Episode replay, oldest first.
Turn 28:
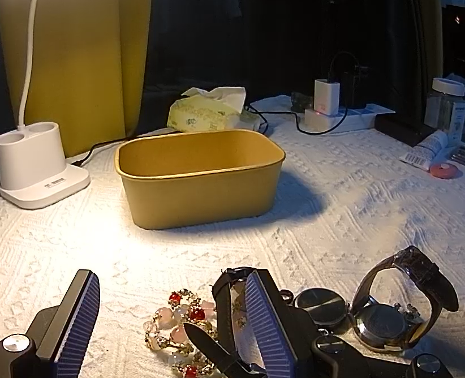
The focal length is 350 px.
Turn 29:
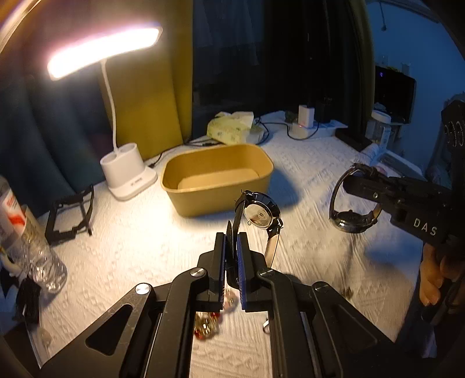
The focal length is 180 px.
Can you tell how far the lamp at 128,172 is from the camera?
Approximately 0.326 m
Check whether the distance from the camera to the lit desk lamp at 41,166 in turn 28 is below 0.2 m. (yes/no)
No
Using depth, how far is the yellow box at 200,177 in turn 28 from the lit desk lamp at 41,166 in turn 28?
Approximately 0.216 m
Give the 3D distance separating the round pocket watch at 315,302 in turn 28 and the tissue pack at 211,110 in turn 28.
Approximately 0.344 m
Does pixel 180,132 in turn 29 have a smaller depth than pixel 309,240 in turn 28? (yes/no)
No
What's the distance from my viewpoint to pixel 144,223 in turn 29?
Approximately 0.254 m
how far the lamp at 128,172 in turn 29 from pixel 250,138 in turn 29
Approximately 0.277 m
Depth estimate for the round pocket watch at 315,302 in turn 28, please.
Approximately 0.227 m
